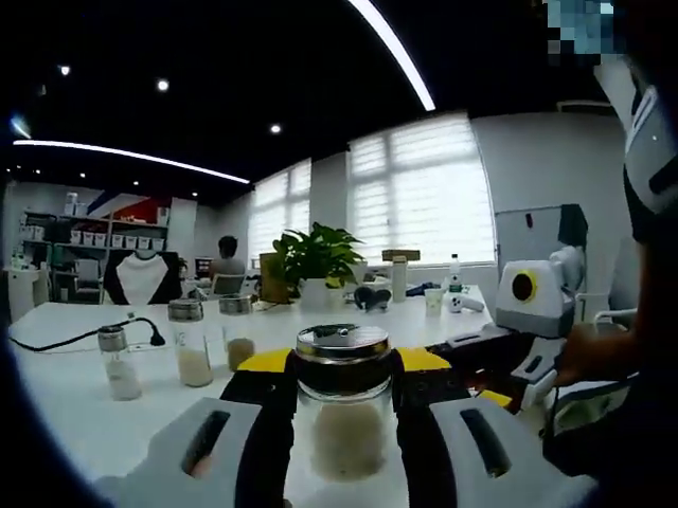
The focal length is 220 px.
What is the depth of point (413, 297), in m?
1.14
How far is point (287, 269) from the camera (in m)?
0.88
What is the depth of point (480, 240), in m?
1.87
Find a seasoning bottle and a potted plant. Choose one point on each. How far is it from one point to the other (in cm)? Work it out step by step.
Seasoning bottle: pixel (184, 311), depth ≈ 22.4 cm
Potted plant: pixel (319, 258), depth ≈ 86.5 cm
Difference in the image plane ≈ 11.5 cm
Depth difference = 86.5 - 22.4 = 64.1 cm
Total distance = sqrt(difference in the image plane^2 + depth difference^2) = sqrt(11.5^2 + 64.1^2) = 65.1 cm
